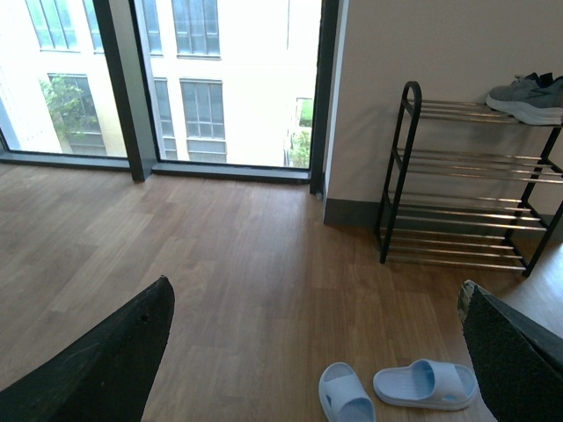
[request] the depth at pixel (137, 111)?
[reply] roughly 1.543 metres
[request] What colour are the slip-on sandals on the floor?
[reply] Pale blue
[request] Where along the depth axis is pixel (515, 295), counting from the camera?
[reply] roughly 0.944 metres
[request] Find the distance between pixel (557, 112) and the camera.
[reply] roughly 0.818 metres
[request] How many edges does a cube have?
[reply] 12 edges
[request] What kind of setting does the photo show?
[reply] It shows an indoor room with a wood-look floor and large windows.
[request] Is pixel (244, 272) at a shallower depth than the slides near (425, 384)? (yes/no)
[reply] no
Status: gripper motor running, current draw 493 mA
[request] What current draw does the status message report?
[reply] 493 mA
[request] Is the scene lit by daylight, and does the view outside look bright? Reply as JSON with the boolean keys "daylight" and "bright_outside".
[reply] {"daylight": true, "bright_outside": true}
